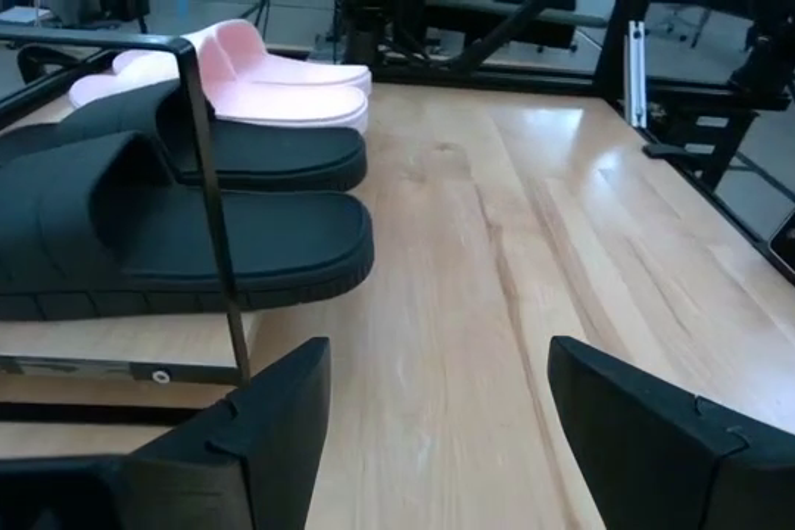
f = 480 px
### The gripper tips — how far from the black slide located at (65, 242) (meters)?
Approximately 0.183m.

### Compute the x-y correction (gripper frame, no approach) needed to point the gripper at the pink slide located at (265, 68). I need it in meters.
Go 0.142m left and 0.083m up.

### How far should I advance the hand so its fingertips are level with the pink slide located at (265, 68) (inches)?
16.4in forward.

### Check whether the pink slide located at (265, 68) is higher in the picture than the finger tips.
Yes.

